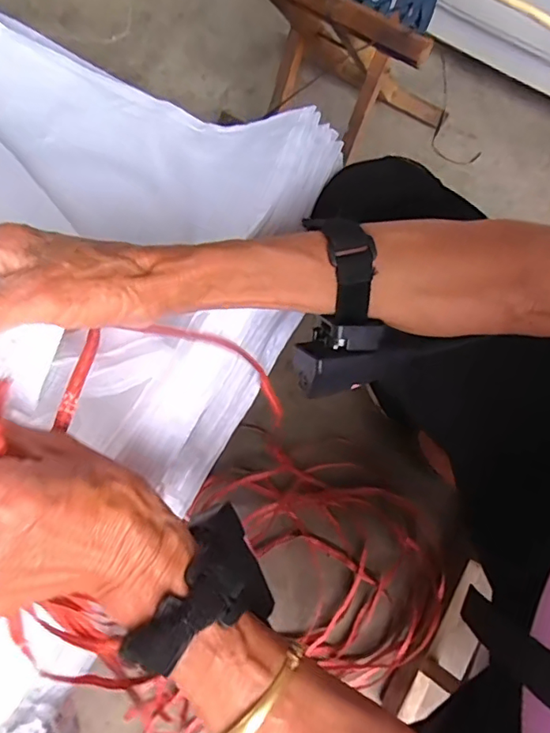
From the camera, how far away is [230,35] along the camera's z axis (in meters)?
0.856

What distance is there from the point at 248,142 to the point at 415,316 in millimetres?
217

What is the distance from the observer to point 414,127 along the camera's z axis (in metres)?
0.807

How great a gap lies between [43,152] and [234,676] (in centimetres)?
43.4

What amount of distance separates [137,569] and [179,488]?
6.39 inches

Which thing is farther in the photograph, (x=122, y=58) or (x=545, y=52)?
(x=122, y=58)

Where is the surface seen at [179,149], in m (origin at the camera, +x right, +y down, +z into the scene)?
(-0.084, -0.193, 0.460)

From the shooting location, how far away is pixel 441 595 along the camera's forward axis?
0.640 m

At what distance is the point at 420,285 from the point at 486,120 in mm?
630

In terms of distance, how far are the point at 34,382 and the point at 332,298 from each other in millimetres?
165

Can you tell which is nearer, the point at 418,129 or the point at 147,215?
the point at 147,215

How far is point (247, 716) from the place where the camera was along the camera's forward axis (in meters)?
0.247

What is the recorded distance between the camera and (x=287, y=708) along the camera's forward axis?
25.0cm

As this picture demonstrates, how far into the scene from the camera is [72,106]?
48.0 centimetres

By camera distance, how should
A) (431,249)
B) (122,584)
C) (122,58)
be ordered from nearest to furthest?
(122,584) < (431,249) < (122,58)

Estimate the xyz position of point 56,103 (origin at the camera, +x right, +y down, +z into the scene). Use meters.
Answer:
(-0.200, -0.242, 0.480)

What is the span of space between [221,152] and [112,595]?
346 millimetres

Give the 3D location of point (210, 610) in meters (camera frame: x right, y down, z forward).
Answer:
(-0.030, 0.113, 0.251)

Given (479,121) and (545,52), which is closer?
(545,52)

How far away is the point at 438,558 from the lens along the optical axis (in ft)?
2.129

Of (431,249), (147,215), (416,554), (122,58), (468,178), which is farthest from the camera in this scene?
(122,58)

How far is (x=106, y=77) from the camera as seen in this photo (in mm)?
497

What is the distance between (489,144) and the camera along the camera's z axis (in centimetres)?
78.3
